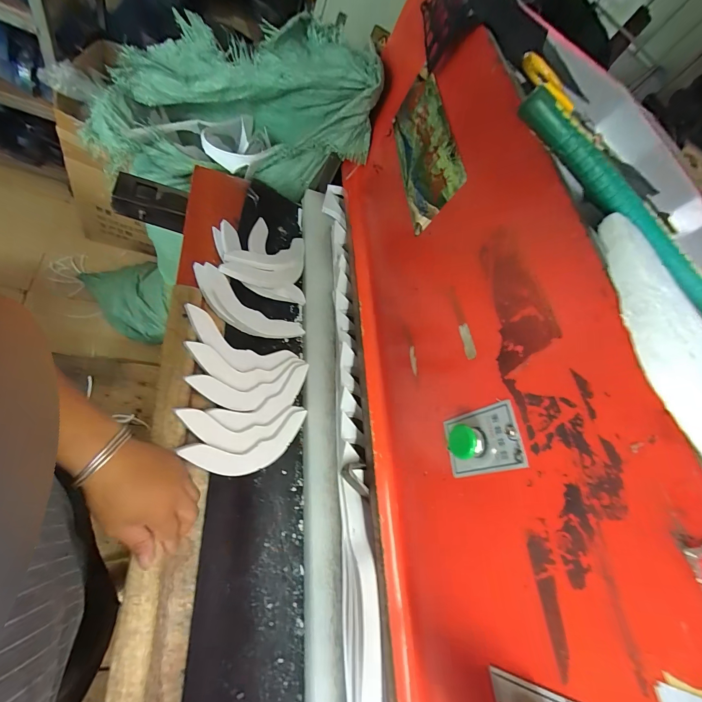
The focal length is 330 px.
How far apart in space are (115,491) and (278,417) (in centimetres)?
22.8

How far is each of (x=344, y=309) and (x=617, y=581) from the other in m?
0.493

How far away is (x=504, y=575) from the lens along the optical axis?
34.3 cm

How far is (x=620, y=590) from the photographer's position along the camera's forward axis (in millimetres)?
221

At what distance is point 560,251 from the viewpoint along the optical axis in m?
0.284

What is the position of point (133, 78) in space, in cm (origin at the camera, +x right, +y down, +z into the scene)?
(-40.1, -50.1, 60.4)

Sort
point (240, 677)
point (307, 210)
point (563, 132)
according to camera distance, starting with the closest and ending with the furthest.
1. point (563, 132)
2. point (240, 677)
3. point (307, 210)

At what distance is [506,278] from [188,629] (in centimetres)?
51.0

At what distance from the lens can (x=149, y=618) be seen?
0.332 m

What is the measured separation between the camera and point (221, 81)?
2.019ft

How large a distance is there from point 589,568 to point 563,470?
0.214 feet

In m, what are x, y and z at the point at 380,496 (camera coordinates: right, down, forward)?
(0.039, 0.197, 0.450)

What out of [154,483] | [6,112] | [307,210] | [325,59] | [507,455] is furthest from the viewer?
[6,112]

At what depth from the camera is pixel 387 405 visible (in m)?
0.807

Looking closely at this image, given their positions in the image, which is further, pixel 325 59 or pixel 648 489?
pixel 325 59

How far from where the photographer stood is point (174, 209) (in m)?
0.613

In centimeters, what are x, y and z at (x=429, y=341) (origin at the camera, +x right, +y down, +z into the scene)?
(17.0, -2.0, 72.7)

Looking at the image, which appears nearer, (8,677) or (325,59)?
(8,677)

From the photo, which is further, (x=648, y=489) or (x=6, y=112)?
(x=6, y=112)

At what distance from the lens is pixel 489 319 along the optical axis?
0.674 m

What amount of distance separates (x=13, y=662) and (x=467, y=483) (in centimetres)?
40.2

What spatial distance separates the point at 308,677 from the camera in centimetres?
39.7

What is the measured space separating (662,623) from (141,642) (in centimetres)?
42.7
